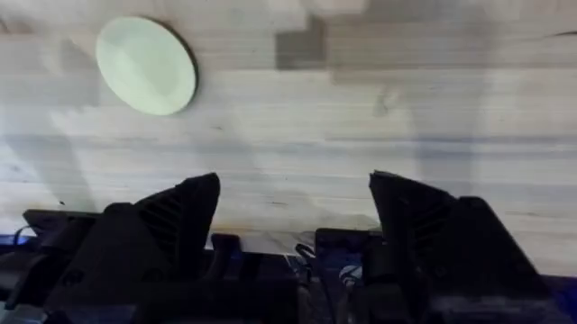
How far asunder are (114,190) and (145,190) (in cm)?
5.3

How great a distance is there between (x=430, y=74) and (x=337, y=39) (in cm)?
10.3

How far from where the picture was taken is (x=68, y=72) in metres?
0.399

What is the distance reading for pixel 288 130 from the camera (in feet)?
1.317

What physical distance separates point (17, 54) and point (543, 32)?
1.866 ft

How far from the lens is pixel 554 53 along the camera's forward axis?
1.027 feet

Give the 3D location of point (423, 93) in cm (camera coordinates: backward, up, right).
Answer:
(-35.2, 6.9, 14.0)

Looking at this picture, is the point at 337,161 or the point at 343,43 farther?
the point at 337,161

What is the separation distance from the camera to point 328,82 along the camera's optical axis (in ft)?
1.183

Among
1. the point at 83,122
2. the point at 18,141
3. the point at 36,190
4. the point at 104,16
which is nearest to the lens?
the point at 104,16

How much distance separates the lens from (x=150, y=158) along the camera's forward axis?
459 millimetres

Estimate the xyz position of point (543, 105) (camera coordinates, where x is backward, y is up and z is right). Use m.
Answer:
(-0.342, 0.054, 0.261)

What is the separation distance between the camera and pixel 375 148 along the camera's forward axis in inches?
15.71

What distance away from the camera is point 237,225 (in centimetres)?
51.2

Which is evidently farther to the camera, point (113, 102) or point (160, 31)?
point (113, 102)

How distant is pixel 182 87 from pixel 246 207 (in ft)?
0.645

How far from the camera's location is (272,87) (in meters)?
0.373
